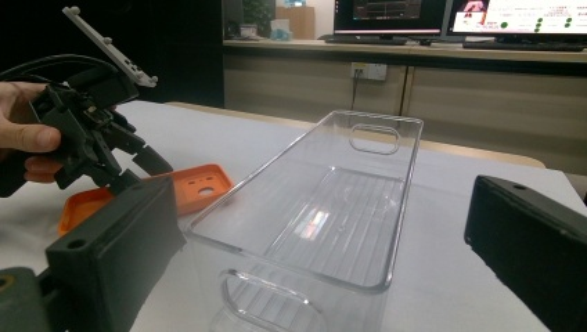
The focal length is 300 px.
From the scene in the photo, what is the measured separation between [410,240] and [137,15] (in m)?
1.60

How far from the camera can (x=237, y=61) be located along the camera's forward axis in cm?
178.4

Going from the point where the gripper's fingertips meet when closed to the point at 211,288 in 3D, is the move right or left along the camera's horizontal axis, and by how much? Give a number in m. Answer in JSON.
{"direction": "left", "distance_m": 0.052}

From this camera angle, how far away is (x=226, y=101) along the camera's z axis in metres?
1.93

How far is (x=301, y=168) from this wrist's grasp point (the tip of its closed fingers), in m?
0.16

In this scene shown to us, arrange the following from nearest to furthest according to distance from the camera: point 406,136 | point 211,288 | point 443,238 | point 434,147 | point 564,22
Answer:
point 211,288
point 443,238
point 406,136
point 434,147
point 564,22

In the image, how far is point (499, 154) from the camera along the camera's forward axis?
1.562 feet

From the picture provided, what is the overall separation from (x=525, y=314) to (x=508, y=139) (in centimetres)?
144.0

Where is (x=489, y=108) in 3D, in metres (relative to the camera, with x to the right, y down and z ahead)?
(0.878, -0.254, 1.337)

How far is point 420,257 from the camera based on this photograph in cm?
23.4

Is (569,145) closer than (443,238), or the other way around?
(443,238)

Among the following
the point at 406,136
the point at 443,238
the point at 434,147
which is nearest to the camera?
the point at 443,238

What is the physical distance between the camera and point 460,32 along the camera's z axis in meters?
1.53

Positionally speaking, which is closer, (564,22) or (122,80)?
(122,80)

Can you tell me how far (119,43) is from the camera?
134.9 centimetres

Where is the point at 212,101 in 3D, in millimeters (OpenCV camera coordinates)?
(-410, -325, 1532)

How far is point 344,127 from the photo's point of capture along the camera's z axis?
0.35 m

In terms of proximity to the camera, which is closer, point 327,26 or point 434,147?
point 434,147

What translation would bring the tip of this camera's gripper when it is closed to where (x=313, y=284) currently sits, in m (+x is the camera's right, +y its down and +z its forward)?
(0.000, 0.042, 0.011)

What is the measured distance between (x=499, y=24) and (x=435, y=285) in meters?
1.70

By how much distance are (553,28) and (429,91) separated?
0.59 meters

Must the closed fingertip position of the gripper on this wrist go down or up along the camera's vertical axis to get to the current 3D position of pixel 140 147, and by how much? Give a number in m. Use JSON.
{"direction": "up", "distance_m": 0.026}

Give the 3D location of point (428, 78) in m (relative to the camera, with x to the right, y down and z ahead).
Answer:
(0.630, -0.407, 1.396)

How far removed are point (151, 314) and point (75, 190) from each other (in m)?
0.22

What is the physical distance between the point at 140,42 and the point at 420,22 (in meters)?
1.44

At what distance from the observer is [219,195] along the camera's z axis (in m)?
0.30

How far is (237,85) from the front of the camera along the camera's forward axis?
1.85m
